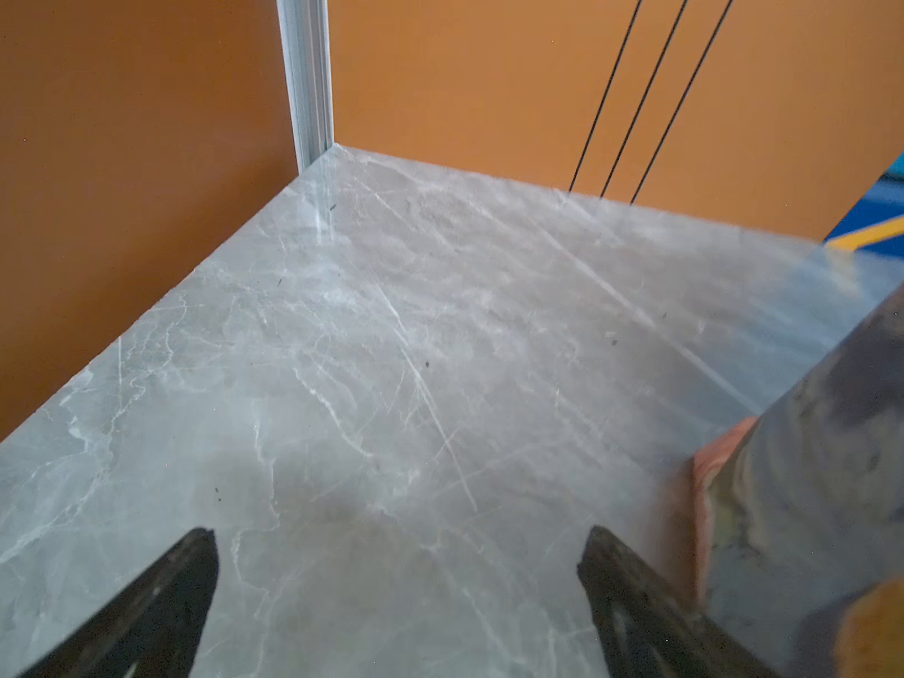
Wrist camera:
On which side, left or right, of the fingers is the paper bag at 838,470?
a) left
b) right
Answer:
b
how much further does the gripper need to advance to be level with the paper bag at 838,470
a) 1.0 inches
b) 1.7 inches
Answer:
a
